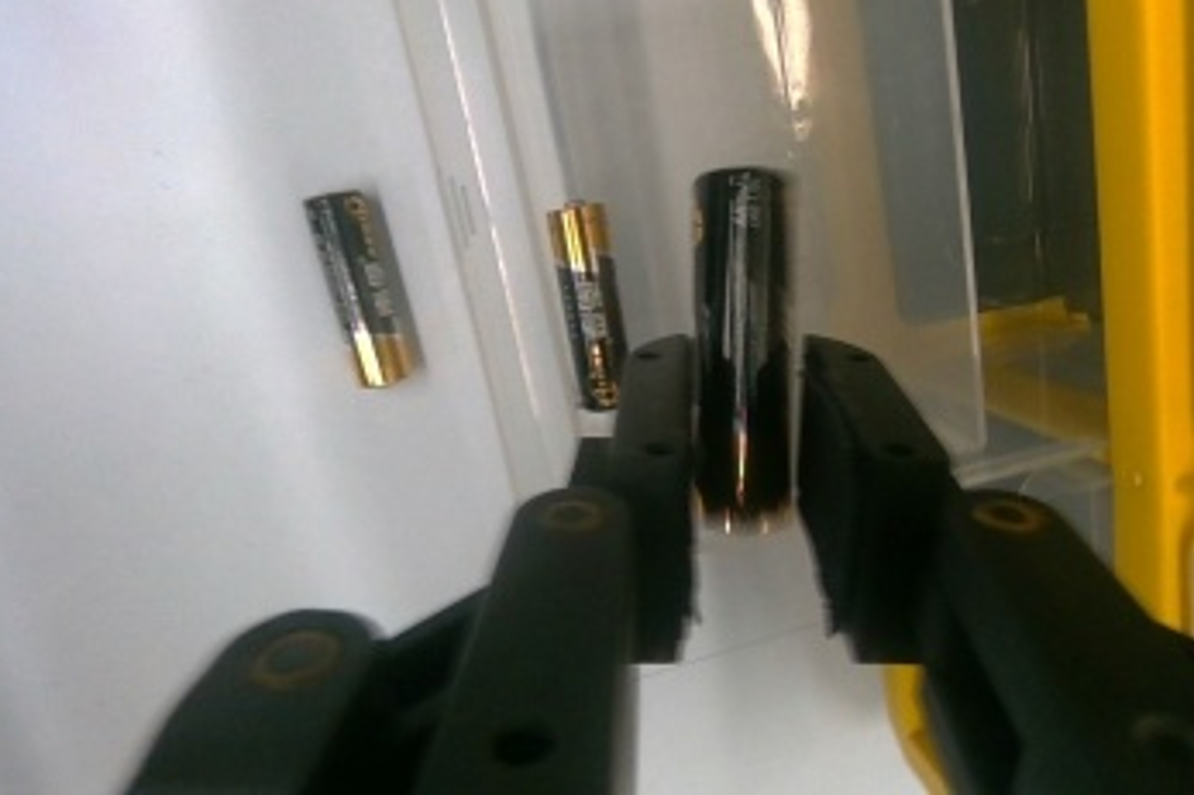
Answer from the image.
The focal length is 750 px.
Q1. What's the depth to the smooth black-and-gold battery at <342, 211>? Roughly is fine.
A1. Approx. 7 in

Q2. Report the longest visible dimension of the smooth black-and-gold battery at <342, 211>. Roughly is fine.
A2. Approx. 2 in

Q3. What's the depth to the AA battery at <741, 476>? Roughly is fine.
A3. Approx. 4 in

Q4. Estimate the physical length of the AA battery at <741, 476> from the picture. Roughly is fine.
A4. Approx. 2 in

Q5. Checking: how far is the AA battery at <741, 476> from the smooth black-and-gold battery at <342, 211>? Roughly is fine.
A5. Approx. 5 in

